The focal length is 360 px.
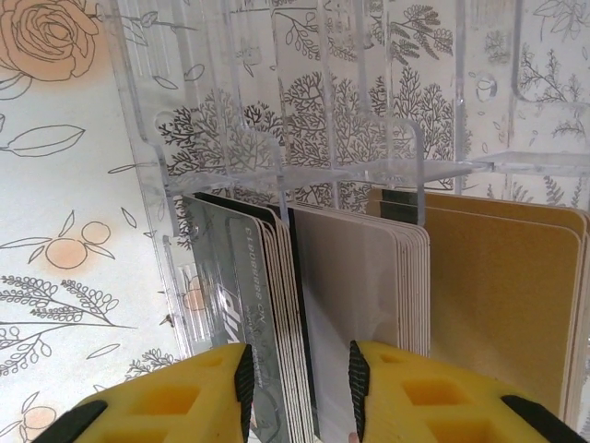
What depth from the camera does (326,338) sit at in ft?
0.332

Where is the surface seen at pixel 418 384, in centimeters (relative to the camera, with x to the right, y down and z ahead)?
(2.4, 3.2, 7.1)

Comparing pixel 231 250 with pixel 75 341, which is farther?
pixel 75 341

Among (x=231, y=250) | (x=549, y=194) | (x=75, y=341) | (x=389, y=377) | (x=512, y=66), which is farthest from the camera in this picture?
(x=549, y=194)

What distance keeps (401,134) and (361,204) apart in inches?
1.52

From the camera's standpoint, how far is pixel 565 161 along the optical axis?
0.229 meters

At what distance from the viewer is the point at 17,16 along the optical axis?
0.101 metres

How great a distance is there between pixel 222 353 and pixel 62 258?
0.073m

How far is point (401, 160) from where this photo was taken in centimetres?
16.9

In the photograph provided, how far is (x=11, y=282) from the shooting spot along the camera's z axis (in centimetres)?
11.4

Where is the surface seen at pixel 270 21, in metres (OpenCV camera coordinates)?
(-0.010, -0.073, 0.132)

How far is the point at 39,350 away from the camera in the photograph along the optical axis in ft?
0.397

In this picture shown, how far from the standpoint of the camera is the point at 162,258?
133mm

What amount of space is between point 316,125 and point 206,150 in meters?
0.047

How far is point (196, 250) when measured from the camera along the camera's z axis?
0.441 feet

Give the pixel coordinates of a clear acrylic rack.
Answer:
(304, 121)

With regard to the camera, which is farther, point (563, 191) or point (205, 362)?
point (563, 191)

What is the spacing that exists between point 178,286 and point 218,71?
8.1cm
